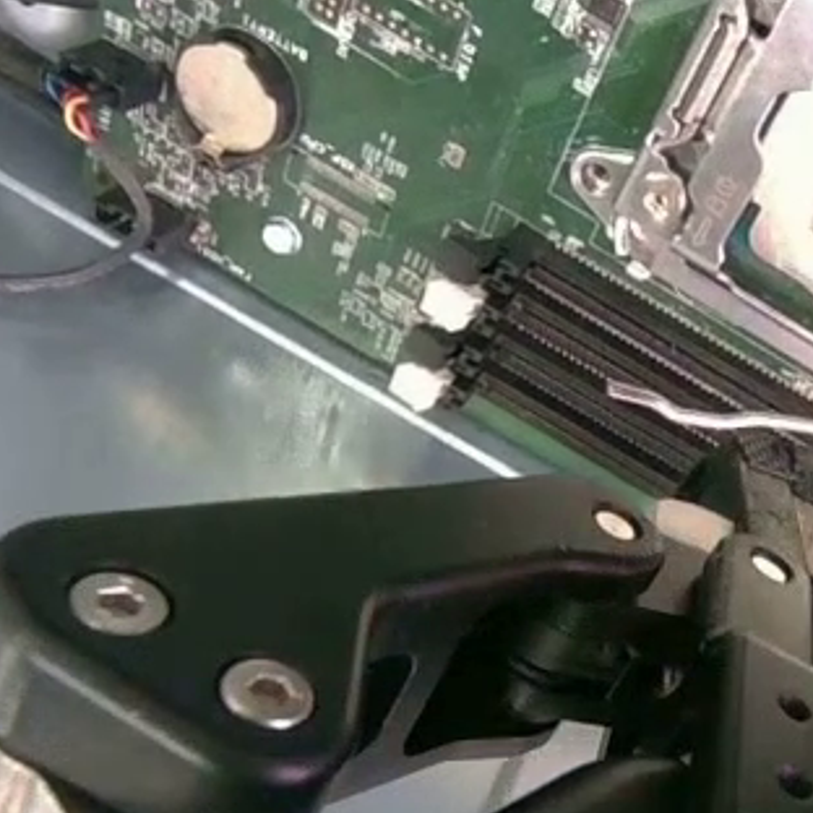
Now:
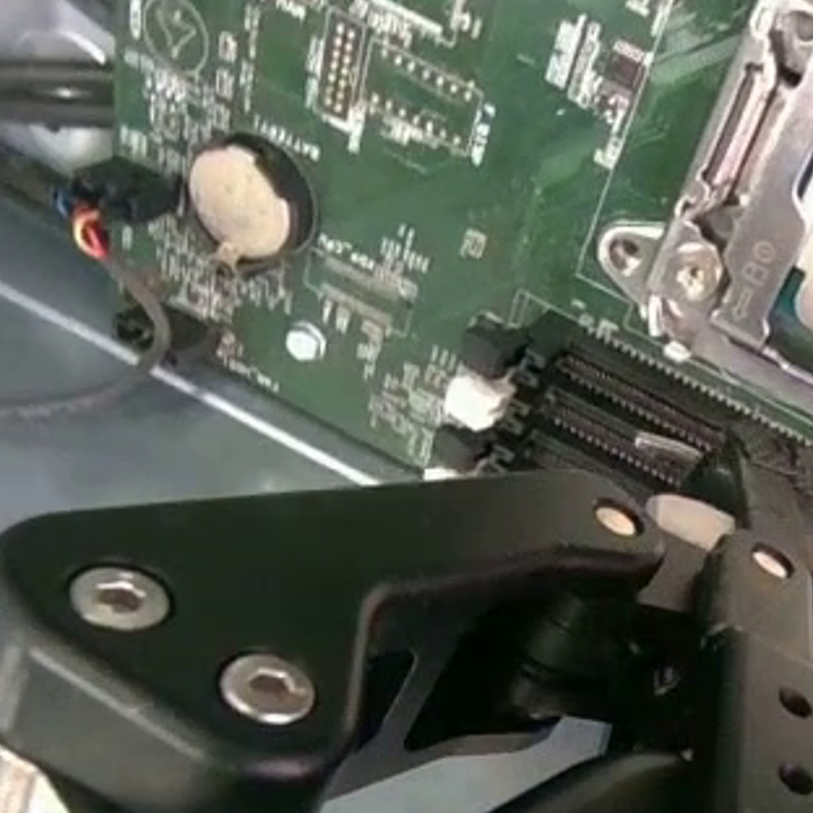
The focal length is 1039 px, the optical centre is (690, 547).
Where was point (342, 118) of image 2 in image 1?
[332, 24]
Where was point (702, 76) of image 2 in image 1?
[678, 20]
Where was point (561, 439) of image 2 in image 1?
[525, 344]
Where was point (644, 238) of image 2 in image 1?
[615, 163]
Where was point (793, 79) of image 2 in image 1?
[762, 32]
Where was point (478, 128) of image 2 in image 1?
[464, 47]
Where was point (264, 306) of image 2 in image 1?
[242, 198]
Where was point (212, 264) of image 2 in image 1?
[193, 154]
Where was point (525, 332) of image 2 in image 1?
[498, 242]
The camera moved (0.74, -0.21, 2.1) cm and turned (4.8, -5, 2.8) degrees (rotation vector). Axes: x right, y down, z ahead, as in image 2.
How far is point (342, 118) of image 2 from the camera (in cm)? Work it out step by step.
Match in image 1: (332, 24)
Lens distortion: small
Without the rotation = (332, 24) rotated by (-4.8, 5, -2.8) degrees = (420, 155)
Shift in x = 420 − 342 = 78 px
Pixels from centre = 420 − 690 = -270 px
Depth = (focal length × move right − pixels from centre × move ahead) ÷ shift = (1039 × 0.74 − (-270) × 2.1) ÷ 78 = (768.86 − (-567)) ÷ 78 = 1335.86 ÷ 78 = 17.1 cm
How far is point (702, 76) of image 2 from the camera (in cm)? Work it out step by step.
Match in image 1: (678, 20)
Lens distortion: small
Without the rotation = (678, 20) rotated by (-4.8, 5, -2.8) degrees = (745, 123)
Shift in y = 123 − 76 = 47 px
Pixels from centre = 123 − 547 = -424 px
Depth = (focal length × move down − pixels from centre × move ahead) ÷ shift = (1039 × (-0.21) − (-424) × 2.1) ÷ 47 = (-218.19 − (-890.4)) ÷ 47 = 672.21 ÷ 47 = 14.3 cm
